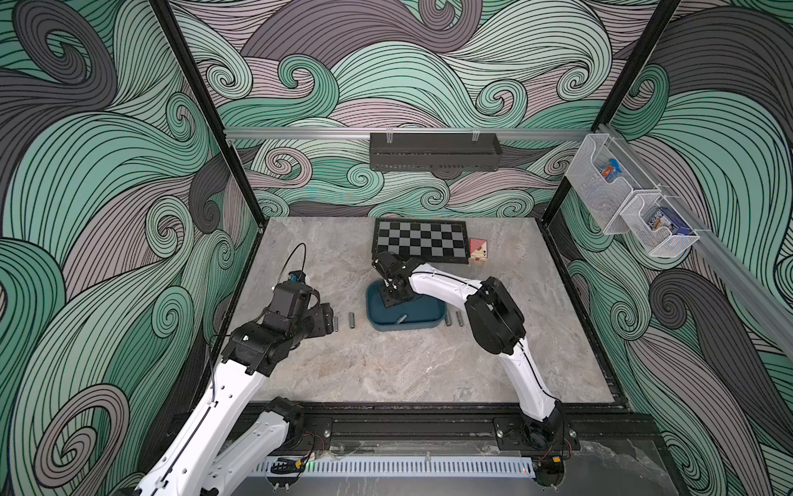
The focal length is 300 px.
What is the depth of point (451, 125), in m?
0.970
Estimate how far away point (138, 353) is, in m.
0.670
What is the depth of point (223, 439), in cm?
43.2
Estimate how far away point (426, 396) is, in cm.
81.0
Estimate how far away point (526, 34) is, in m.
0.782
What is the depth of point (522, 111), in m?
0.934
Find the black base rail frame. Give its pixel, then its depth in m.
(599, 427), 0.770 m
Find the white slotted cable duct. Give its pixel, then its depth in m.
(460, 465), 0.712 m
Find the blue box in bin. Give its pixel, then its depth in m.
(671, 220), 0.656 m
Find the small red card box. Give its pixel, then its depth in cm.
(478, 247), 111.9 cm
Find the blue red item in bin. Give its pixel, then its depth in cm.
(612, 168), 84.5 cm
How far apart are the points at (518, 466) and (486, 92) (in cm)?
99.4
